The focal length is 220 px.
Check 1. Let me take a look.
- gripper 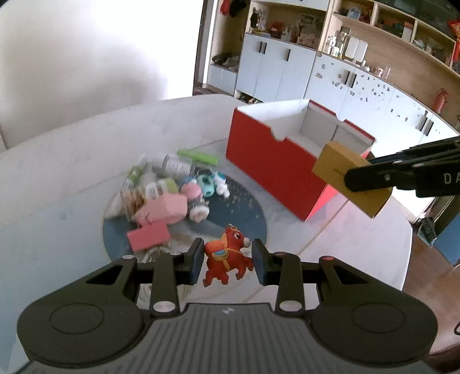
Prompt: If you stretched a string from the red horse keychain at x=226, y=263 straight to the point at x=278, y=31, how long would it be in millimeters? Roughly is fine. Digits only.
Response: 2794

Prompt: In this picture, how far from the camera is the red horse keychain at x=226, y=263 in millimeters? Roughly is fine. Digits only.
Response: 144

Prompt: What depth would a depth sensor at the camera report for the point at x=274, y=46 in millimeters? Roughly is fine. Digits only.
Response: 1890

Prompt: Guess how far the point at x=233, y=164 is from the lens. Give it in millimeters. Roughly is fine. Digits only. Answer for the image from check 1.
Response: 430

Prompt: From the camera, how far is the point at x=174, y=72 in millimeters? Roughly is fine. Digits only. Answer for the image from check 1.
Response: 1180

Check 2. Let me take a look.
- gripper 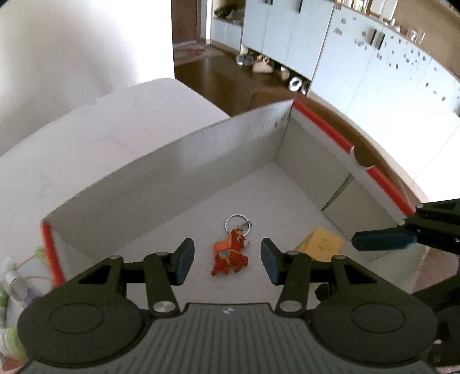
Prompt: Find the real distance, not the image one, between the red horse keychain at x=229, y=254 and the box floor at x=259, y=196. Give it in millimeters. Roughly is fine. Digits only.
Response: 91

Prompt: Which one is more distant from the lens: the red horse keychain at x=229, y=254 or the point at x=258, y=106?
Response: point at x=258, y=106

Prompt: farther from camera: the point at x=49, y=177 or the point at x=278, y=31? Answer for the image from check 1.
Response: point at x=278, y=31

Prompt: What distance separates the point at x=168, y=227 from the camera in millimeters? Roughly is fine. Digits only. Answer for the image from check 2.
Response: 238

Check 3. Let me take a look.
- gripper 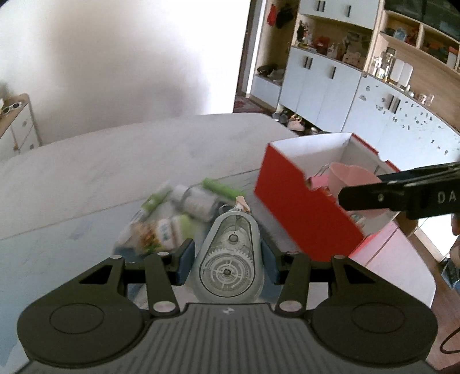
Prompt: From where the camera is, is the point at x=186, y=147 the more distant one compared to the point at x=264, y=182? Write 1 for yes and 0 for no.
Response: 1

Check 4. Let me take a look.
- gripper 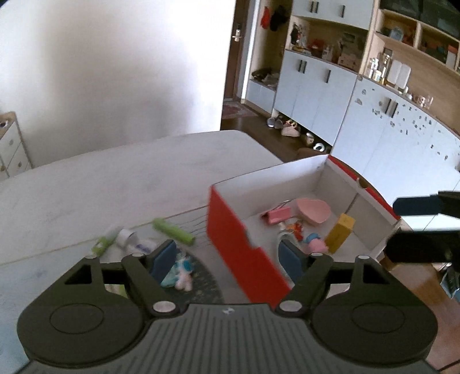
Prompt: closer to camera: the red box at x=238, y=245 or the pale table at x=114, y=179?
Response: red box

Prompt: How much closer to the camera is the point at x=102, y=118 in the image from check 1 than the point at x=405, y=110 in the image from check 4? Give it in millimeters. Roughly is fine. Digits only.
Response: 660

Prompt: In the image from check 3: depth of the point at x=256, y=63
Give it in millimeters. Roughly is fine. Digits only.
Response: 2621

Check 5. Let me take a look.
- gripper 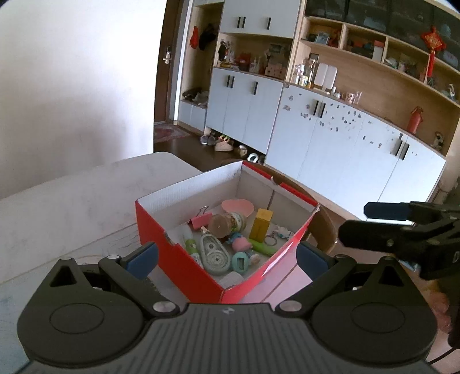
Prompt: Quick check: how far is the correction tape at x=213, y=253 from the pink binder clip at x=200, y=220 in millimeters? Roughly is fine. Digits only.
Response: 85

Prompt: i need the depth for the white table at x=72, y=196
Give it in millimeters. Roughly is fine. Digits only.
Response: 451

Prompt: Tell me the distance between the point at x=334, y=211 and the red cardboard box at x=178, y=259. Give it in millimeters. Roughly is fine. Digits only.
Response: 1918

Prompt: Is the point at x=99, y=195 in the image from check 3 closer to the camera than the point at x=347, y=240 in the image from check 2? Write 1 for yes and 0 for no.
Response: 0

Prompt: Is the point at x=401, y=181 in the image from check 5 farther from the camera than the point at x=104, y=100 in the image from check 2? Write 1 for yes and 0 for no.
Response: 1

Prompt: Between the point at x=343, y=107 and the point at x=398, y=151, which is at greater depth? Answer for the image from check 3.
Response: point at x=343, y=107

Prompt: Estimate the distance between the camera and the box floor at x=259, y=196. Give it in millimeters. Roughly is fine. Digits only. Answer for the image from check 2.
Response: 270

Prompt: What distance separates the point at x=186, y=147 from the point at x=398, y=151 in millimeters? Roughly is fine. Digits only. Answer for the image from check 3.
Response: 1816

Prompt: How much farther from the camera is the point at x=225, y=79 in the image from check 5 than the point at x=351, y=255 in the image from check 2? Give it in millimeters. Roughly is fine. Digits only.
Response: 1969

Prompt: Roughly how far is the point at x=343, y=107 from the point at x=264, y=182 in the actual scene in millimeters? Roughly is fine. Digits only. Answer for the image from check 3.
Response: 1932

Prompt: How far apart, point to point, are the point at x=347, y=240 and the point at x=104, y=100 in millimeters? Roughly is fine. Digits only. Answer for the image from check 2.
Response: 502

